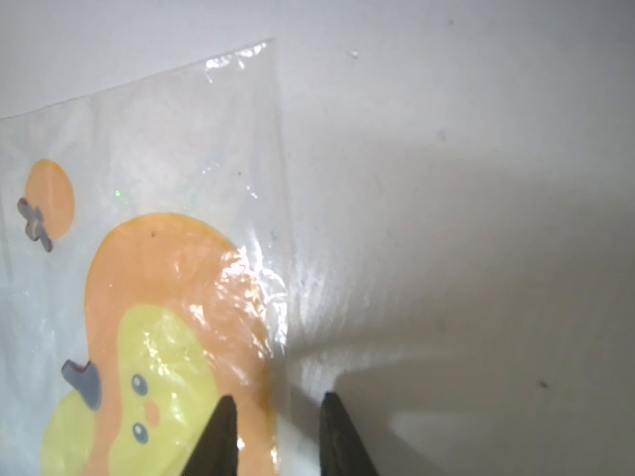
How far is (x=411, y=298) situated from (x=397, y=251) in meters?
0.011

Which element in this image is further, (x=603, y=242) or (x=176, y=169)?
(x=176, y=169)

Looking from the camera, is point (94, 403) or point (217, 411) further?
point (94, 403)

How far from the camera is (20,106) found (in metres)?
0.117

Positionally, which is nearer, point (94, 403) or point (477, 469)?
point (477, 469)

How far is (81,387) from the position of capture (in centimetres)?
12.9

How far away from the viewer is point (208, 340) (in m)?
0.107

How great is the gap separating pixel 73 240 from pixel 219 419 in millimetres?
86

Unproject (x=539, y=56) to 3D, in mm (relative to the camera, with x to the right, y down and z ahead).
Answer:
(43, -33, 73)

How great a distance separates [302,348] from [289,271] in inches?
0.82

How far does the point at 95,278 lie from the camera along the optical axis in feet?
0.388

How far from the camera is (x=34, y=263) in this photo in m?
0.128

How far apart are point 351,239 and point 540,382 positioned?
1.95 inches

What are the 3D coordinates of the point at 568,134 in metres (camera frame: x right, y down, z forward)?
(0.048, -0.019, 0.075)

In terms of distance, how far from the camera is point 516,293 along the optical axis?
0.084 metres

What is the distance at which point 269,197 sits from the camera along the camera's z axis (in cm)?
9.5

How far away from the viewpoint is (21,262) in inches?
5.13

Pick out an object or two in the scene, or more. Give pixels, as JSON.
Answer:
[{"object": "clear bag", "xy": [143, 213]}]
